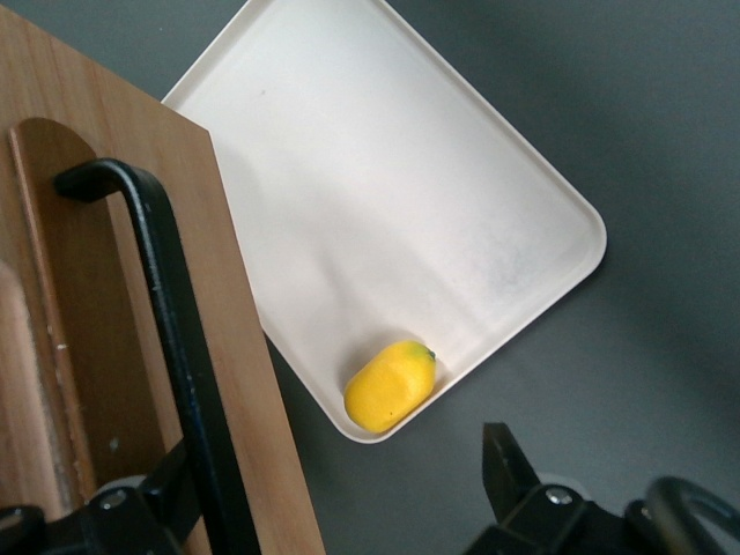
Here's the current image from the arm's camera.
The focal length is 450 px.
Q: If detections are sorted by top-left-origin y in descending order, which comes first, the handle at <98, 178> or the yellow fruit at <394, 382>?
A: The yellow fruit
Q: Suppose the handle at <98, 178> gets towed away from the yellow fruit at <394, 382>. Which side of the handle at <98, 178> is at the front, right or left?
A: Left
Q: Ranking the objects by how close they appear to the image's bottom edge, closest first, does the yellow fruit at <394, 382> rank above the handle at <98, 178>?
A: Yes
Q: Moving the handle at <98, 178> only sideways to close the gap with the yellow fruit at <394, 382>, does it go left or right?
A: Right
